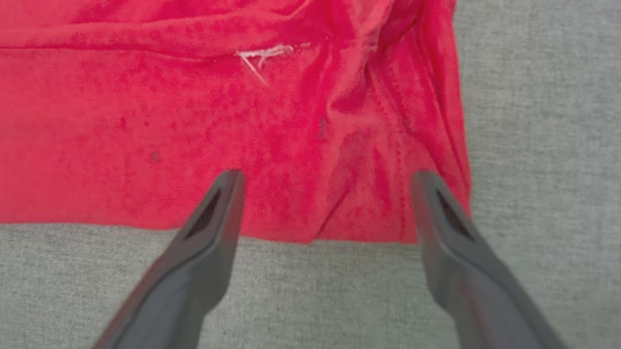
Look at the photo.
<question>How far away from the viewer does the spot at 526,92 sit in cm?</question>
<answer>15.1 cm</answer>
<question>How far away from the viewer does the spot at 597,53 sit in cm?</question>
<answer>14.9 cm</answer>
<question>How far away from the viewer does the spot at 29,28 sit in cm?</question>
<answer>16.9 cm</answer>
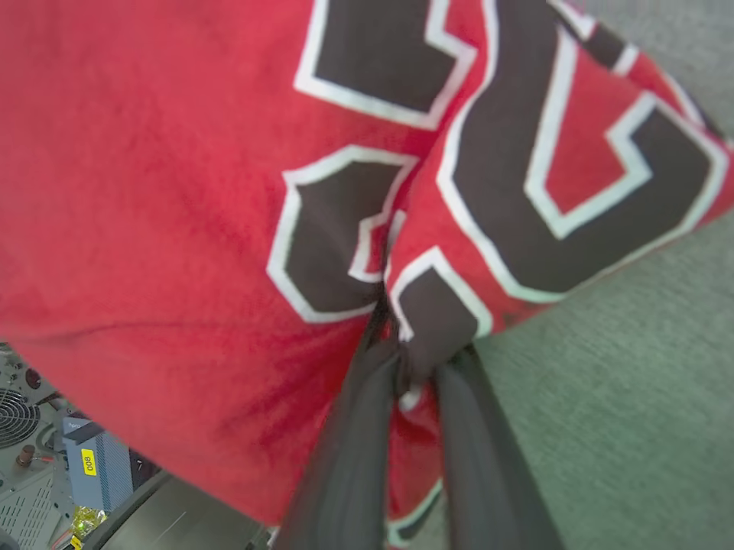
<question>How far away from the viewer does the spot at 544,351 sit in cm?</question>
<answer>7.4 cm</answer>
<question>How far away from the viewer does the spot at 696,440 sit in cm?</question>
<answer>6.8 cm</answer>
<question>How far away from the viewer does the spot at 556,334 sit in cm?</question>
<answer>7.2 cm</answer>
